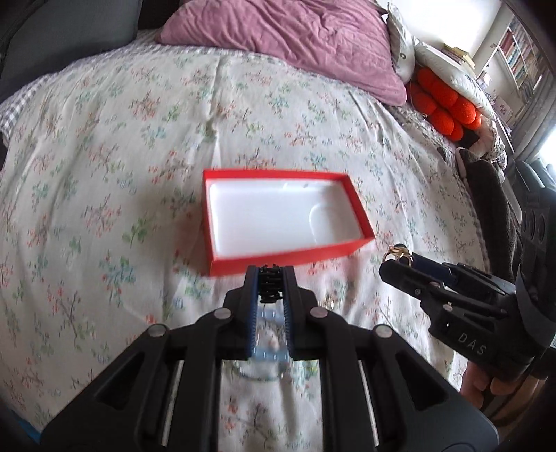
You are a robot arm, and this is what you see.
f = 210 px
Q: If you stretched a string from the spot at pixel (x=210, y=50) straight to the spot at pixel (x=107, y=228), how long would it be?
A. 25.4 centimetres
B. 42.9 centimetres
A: B.
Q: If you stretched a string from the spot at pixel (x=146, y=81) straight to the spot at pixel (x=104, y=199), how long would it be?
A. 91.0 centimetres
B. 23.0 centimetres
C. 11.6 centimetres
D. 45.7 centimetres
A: B.
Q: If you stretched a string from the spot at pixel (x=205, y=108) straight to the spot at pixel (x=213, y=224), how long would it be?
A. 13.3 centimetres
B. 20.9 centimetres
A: B.
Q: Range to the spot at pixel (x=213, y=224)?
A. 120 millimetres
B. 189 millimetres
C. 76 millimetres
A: B.
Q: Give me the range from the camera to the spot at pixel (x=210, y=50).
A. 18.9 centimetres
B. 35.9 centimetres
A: B.
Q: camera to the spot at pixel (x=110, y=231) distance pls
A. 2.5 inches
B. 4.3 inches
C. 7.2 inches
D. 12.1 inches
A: C.
